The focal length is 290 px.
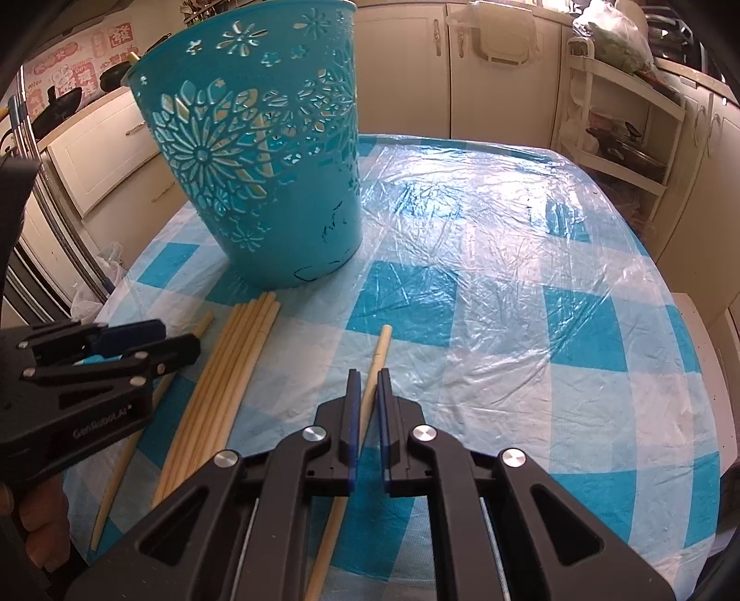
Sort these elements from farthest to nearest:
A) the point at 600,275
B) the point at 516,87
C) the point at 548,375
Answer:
the point at 516,87 → the point at 600,275 → the point at 548,375

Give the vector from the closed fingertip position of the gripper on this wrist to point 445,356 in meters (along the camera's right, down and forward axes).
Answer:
(0.036, -0.013, 0.005)

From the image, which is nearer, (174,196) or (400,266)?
(400,266)

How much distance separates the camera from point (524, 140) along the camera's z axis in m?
0.75

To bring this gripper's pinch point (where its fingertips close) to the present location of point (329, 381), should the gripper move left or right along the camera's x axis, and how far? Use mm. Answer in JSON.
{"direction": "left", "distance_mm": 21}

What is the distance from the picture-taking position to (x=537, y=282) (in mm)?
156

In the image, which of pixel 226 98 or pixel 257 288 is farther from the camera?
pixel 257 288

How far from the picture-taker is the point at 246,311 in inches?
6.39

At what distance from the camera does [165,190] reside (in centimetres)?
91.7

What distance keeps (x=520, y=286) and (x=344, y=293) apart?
10.7 centimetres

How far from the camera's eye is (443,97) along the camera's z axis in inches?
29.04

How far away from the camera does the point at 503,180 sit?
236 mm

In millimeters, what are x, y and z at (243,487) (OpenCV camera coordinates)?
(-35, 49, 62)

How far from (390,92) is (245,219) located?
97.0cm

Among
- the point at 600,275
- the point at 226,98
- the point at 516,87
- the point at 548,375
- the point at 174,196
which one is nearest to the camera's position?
the point at 226,98

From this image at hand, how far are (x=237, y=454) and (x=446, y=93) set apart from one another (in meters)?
1.04

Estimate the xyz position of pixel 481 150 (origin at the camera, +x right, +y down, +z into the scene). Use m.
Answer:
(0.131, -0.187, 0.278)

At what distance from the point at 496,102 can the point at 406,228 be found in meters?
0.88

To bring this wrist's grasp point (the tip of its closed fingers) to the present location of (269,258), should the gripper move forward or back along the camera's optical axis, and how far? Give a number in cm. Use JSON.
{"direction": "forward", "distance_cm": 2.4}

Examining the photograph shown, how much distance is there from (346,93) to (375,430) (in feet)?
0.52

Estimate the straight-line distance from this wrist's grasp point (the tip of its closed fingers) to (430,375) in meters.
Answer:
0.03

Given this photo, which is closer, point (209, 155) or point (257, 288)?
point (209, 155)

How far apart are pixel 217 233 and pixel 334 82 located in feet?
0.34

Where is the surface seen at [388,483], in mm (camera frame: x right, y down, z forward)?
(5, 47, 66)

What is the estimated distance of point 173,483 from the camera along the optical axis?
0.10 metres

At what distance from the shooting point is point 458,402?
11.9 cm

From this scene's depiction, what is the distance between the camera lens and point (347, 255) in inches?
7.12
